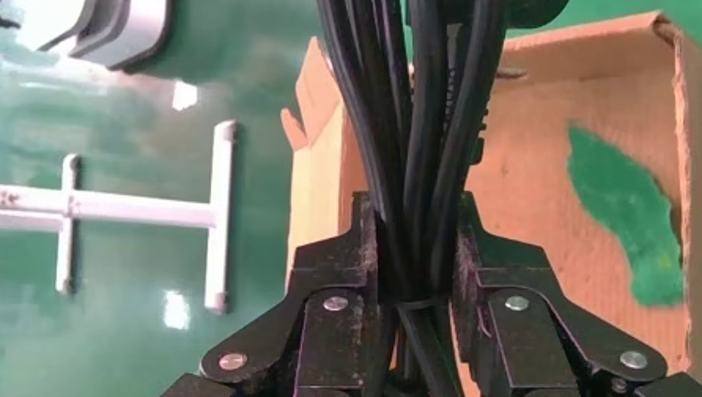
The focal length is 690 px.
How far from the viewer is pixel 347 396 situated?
97 mm

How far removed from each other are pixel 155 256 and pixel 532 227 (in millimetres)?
1611

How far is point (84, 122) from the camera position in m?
2.153

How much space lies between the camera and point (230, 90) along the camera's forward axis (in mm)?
1669

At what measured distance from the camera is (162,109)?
6.123 feet

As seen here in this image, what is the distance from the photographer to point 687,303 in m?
0.260

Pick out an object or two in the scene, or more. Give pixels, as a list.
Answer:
- power cord (413, 30)

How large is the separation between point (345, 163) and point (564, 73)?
15.2 centimetres

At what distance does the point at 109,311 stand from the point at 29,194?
75.5cm

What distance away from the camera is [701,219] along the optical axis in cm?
27.6

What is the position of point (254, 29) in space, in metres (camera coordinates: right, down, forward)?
(-0.225, -0.396, 1.621)

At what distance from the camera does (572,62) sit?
31.4 cm

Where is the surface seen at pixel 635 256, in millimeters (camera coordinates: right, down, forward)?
(128, 26, 304)

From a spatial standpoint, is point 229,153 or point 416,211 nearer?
point 416,211

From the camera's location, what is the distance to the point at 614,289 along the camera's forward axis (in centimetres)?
30.9

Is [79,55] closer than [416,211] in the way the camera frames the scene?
No

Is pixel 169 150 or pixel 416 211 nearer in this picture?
pixel 416 211

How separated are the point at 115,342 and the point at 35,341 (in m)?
0.520
